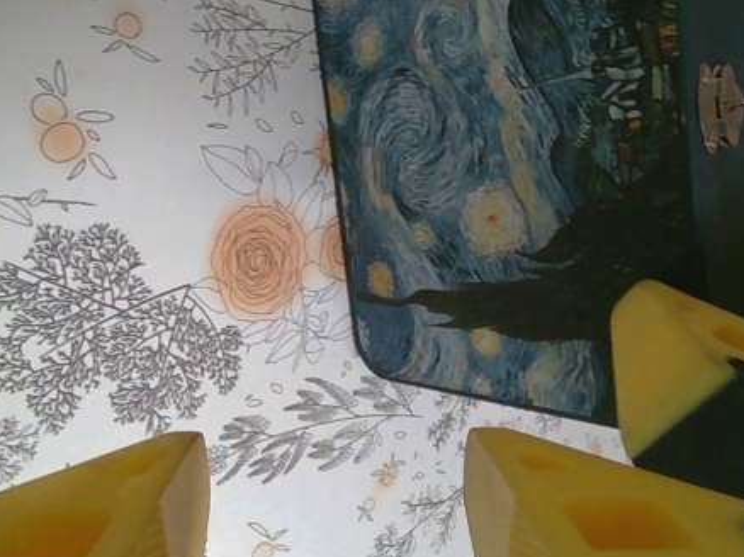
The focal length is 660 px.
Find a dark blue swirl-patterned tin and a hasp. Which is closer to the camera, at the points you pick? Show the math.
Dark blue swirl-patterned tin: at (491, 131), depth ≈ 19.8 cm
Hasp: at (719, 106), depth ≈ 16.9 cm
Comparison: 16.9 < 19.8
Closer to the camera: hasp
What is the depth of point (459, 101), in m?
0.206
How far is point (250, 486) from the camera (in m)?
0.230
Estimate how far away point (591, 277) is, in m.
0.181
